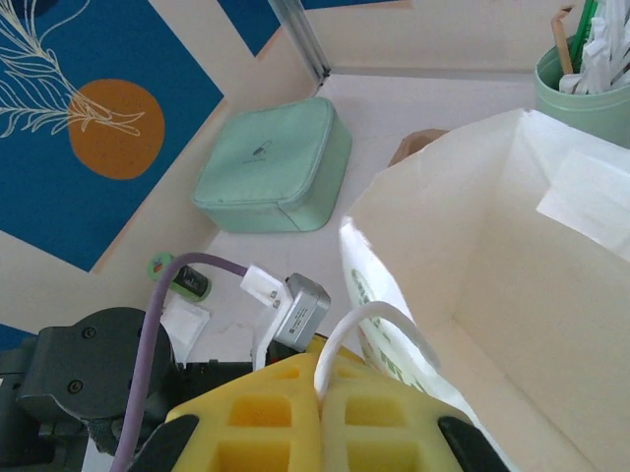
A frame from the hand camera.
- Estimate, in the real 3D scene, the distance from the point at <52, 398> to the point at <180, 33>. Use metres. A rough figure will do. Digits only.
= 0.65
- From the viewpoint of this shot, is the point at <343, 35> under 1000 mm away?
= Yes
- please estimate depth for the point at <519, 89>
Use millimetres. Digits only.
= 618
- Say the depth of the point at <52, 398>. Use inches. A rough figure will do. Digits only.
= 7
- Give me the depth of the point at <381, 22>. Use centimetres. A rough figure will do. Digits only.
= 72
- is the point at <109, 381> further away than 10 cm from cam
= Yes
